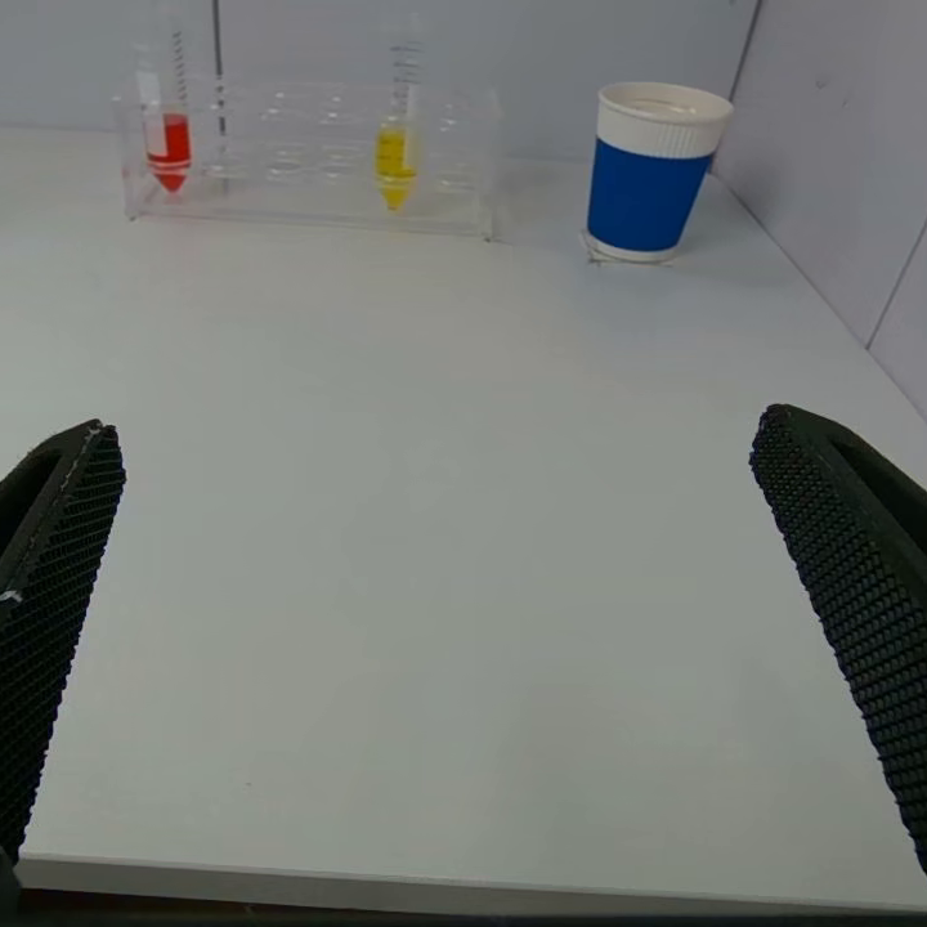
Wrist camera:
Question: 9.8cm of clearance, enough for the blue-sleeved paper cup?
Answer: yes

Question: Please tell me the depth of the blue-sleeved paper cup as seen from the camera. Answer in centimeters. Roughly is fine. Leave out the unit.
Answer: 46

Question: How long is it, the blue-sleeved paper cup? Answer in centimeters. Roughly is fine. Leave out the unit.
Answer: 11

